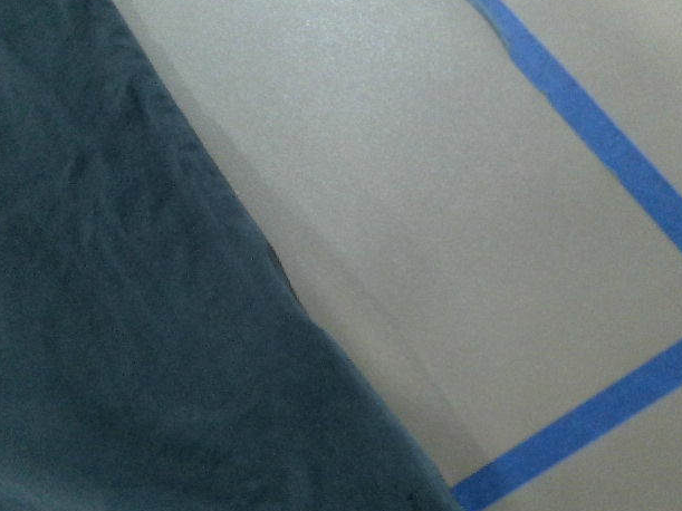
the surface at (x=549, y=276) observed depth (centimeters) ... 15.6
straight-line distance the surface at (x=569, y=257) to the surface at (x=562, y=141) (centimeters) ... 3.6
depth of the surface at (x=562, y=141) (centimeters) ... 15.8
